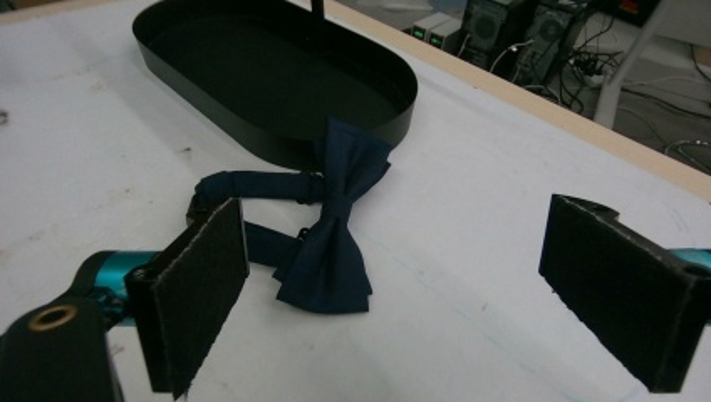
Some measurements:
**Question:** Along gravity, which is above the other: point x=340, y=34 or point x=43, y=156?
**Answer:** It's point x=340, y=34.

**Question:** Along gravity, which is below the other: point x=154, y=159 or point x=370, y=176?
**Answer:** Point x=154, y=159 is lower.

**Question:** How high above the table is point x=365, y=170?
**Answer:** Its height is 26 millimeters.

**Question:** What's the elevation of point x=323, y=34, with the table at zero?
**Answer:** It's 23 millimeters up.

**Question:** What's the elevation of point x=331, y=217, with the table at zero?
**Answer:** Its height is 22 millimeters.

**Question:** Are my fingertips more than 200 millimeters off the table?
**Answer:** No

